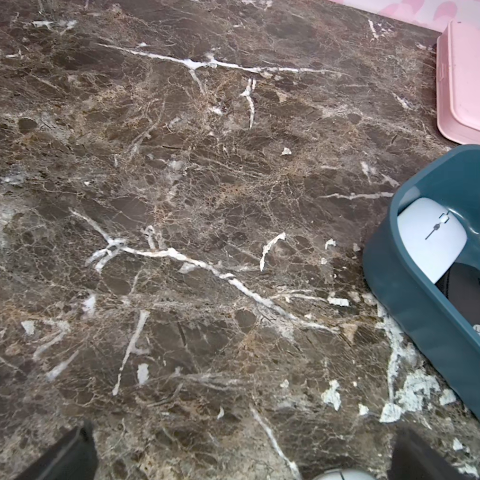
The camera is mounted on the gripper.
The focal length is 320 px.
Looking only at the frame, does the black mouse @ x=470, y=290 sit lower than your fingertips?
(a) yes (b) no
b
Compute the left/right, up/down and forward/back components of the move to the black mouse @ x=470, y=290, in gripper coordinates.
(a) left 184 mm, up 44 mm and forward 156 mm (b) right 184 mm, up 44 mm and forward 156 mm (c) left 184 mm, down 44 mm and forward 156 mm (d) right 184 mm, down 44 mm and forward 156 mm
d
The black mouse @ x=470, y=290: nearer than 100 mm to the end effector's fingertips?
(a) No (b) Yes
a
